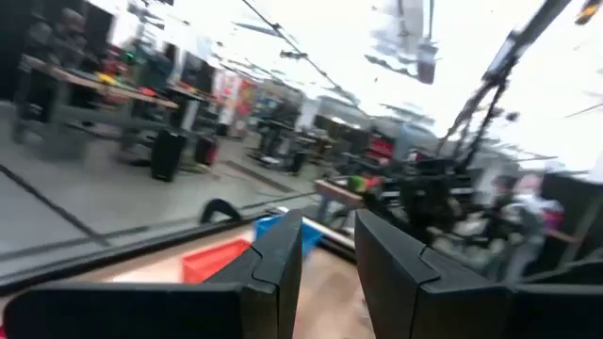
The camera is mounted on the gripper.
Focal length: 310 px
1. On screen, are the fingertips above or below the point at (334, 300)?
above
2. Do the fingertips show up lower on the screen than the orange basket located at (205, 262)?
no
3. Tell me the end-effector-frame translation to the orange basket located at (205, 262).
15.9 centimetres left, 23.1 centimetres down, 29.1 centimetres forward
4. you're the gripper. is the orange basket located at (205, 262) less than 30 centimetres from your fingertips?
no
